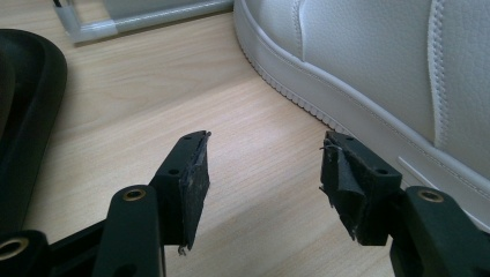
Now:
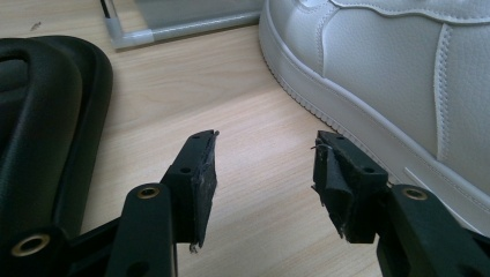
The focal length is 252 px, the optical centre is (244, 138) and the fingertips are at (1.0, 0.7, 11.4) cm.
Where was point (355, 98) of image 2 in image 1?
[339, 82]
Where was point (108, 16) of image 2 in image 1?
[59, 5]
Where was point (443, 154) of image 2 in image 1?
[441, 139]
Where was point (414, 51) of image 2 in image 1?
[402, 21]
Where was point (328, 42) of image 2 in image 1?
[306, 20]
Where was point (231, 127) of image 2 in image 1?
[204, 123]
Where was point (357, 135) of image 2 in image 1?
[344, 124]
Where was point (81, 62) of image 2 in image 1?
[27, 59]
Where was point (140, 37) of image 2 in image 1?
[101, 29]
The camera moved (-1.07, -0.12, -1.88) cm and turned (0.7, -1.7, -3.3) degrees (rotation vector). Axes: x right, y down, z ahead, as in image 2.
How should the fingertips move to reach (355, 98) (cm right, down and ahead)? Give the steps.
Match in image 1: (339, 82)
Lens distortion: small
Without the rotation = (339, 82) rotated by (-0.7, 1.7, 3.3) degrees = (350, 90)
Shift in y = 90 - 98 = -8 px, too small to triangulate
Depth: about 15.8 cm
Right of the camera = (x - centre x) * depth / focal length = (355 - 244) * 15.8 / 252 = 7.0 cm
Down from the camera = (y - centre y) * depth / focal length = (98 - 138) * 15.8 / 252 = -2.5 cm
Offset = (right, down, depth) - fingertips = (7.0, -2.5, 15.8) - (1.0, 0.7, 11.4) = (6.0, -3.2, 4.4) cm
Would closing now pinch that exact spot? no
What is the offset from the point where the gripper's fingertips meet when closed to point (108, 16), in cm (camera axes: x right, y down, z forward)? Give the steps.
Match in image 1: (59, 5)
Lens distortion: small
Without the rotation = (59, 5) rotated by (-0.7, 1.7, 3.3) degrees = (79, 2)
Shift in x = 79 - 108 = -29 px
Pixels from centre = 79 - 244 = -165 px
Depth = (focal length * move right - pixels from centre * move ahead) / shift = (252 * (-1.07) - (-165) * (-1.88)) / (-29) = (-269.64 - 310.2) / (-29) = -579.84 / (-29) = 20.0 cm
Right of the camera: about -11.0 cm
Down from the camera: about -9.8 cm
Offset = (right, down, depth) - fingertips = (-11.0, -9.8, 20.0) - (1.0, 0.7, 11.4) = (-12.0, -10.5, 8.6) cm
Would closing now pinch that exact spot? no
